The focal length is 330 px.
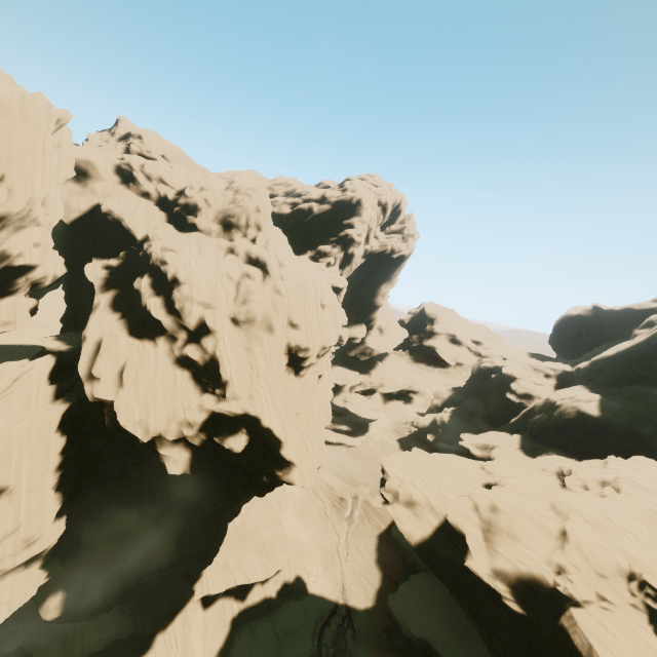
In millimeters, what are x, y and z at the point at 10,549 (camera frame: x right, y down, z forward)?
(-20870, 14532, 21578)

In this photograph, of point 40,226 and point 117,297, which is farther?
point 117,297

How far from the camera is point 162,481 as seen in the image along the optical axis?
2792 centimetres

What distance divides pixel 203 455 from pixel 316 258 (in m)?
33.1

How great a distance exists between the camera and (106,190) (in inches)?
1563

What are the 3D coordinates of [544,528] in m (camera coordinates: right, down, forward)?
(15.55, 14.37, 23.64)

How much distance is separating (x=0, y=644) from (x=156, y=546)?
10.9 m

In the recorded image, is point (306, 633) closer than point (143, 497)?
No

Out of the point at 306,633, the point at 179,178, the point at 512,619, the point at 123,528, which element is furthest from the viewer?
the point at 179,178

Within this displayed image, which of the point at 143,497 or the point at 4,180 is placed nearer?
the point at 4,180

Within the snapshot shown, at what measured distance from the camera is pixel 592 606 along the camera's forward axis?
19.7 m

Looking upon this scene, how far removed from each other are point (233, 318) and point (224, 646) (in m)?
30.1

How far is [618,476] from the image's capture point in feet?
93.7

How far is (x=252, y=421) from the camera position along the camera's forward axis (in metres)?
27.5

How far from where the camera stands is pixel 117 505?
2586cm

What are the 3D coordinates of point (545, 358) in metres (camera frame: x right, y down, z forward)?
(44.20, 6.17, 66.88)

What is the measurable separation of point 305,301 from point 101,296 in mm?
20739

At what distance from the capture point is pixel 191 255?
117 ft

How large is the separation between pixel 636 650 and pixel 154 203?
56682 millimetres

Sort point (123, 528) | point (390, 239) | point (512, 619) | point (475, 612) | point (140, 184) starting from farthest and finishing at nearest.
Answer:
point (390, 239), point (140, 184), point (123, 528), point (475, 612), point (512, 619)

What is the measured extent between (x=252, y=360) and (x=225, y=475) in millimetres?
9954

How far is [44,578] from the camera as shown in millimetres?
23500

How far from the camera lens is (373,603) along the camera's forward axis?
3722cm
